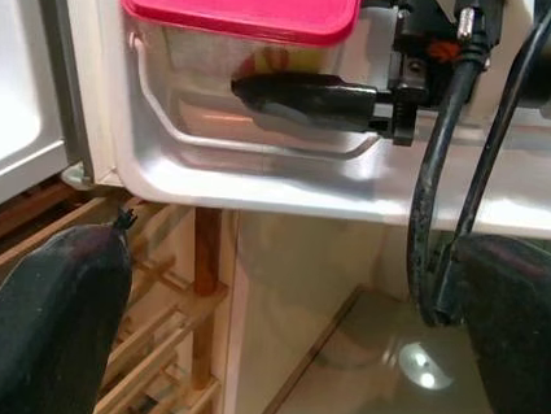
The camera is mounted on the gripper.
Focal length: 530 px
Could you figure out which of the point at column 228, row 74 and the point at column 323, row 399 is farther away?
The point at column 323, row 399 is the farther one.

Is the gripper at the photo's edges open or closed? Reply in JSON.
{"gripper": "open"}

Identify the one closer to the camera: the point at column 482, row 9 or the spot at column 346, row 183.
The point at column 482, row 9 is the nearer one.

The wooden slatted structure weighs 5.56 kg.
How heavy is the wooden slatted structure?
The wooden slatted structure weighs 5.56 kg.

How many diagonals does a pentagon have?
A pentagon has five diagonals.

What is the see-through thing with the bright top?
It is a clear tub with a pink lid.

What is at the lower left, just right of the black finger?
It is a wooden rack made of slats.

